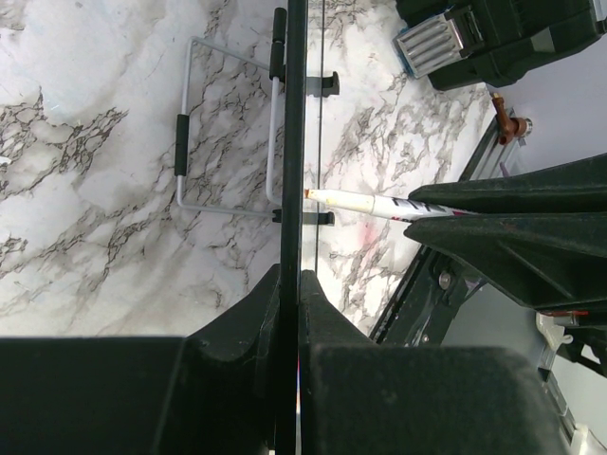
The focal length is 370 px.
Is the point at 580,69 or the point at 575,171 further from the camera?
the point at 580,69

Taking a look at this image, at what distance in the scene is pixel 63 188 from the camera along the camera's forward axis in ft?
0.896

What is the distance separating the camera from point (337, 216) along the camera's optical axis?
1.475 feet

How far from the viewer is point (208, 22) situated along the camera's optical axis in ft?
1.122

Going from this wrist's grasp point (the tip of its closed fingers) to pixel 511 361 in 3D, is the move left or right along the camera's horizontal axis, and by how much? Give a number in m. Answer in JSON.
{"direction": "right", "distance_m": 0.026}

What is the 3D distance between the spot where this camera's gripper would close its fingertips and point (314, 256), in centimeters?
27.8

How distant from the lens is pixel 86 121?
0.926 feet

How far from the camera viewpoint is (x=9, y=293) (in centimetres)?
25.4

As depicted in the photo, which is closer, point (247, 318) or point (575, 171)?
point (247, 318)

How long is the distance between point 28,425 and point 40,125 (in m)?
0.303

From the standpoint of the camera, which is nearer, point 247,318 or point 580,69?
point 247,318

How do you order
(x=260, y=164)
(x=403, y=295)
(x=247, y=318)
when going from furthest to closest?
(x=403, y=295) → (x=260, y=164) → (x=247, y=318)

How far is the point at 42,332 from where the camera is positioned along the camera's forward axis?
266mm

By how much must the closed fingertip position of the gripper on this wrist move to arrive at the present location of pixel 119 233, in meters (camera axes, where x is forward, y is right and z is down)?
(0.149, -0.144, -0.017)

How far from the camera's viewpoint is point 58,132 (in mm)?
271

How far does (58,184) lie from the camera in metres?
0.271

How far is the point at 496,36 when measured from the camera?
1.474ft

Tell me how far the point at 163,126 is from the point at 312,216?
182 millimetres

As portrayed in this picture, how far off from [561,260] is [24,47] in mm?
352

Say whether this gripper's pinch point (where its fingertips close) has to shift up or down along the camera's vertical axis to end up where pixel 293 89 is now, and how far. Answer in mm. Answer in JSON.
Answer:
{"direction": "up", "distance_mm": 59}

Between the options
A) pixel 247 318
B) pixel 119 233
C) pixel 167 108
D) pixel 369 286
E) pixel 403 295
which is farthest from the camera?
pixel 403 295

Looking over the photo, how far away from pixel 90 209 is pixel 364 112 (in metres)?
0.339

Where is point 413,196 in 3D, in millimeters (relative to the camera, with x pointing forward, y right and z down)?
(166, 48, -16)

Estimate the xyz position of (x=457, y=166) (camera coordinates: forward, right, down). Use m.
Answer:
(0.622, 0.255, -0.110)

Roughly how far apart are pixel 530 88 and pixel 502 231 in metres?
0.701

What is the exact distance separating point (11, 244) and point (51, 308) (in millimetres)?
53

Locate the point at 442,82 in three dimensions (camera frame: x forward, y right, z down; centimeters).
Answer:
(55.8, 20.6, -22.6)
